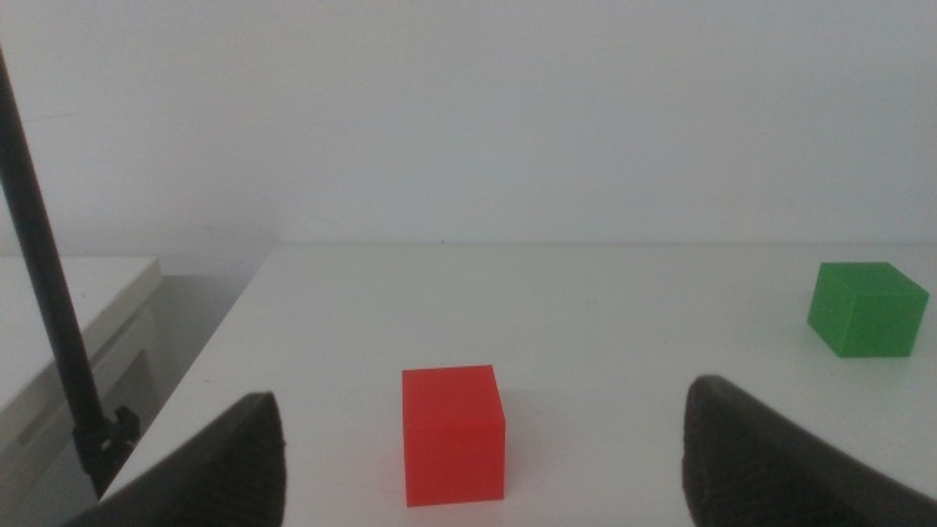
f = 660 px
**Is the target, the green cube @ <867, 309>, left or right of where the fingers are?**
right

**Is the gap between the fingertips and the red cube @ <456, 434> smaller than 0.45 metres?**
yes

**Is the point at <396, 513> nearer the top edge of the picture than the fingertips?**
no

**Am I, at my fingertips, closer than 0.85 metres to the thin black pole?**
yes

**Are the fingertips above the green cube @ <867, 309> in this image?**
no

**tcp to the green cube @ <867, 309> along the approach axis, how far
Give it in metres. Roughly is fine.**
0.32

